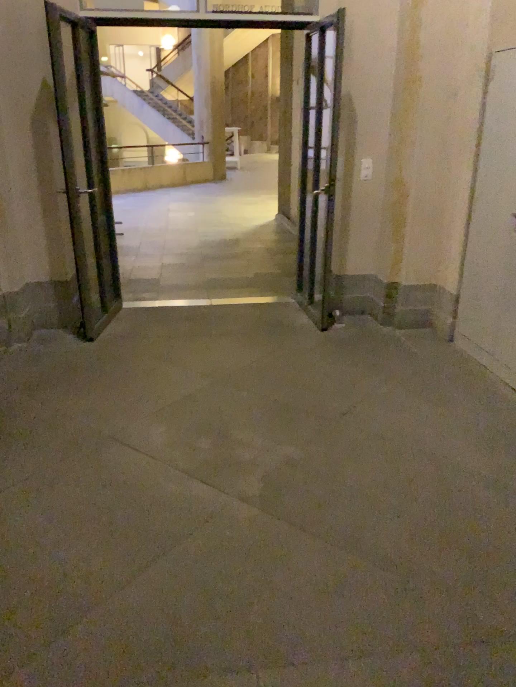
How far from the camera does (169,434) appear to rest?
2.90 metres

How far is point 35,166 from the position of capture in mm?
4137

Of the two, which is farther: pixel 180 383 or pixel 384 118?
pixel 384 118

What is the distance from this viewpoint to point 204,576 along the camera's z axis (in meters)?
2.00

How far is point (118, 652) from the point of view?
1.71 meters

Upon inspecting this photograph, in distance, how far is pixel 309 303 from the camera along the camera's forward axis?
485 cm

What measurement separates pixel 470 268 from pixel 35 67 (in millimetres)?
3344

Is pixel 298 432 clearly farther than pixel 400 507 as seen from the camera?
Yes

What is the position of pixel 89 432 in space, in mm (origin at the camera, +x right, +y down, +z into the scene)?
(-854, 488, 2906)

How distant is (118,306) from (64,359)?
3.63ft

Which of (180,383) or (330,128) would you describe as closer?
(180,383)

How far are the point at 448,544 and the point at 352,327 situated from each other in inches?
92.9

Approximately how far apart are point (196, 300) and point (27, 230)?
1474 millimetres

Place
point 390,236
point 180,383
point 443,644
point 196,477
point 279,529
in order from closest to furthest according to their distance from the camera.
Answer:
1. point 443,644
2. point 279,529
3. point 196,477
4. point 180,383
5. point 390,236

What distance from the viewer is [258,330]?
4309 mm

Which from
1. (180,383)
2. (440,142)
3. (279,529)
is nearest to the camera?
(279,529)

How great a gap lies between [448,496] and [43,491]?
1723mm

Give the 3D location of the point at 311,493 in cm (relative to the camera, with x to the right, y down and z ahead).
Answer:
(24, 68, 245)

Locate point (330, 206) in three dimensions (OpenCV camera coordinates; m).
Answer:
(0.58, -1.02, 4.53)

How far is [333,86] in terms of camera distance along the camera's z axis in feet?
14.1

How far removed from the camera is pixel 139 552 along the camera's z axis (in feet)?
6.93

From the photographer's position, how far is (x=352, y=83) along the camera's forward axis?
13.6ft

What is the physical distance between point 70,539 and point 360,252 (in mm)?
3099
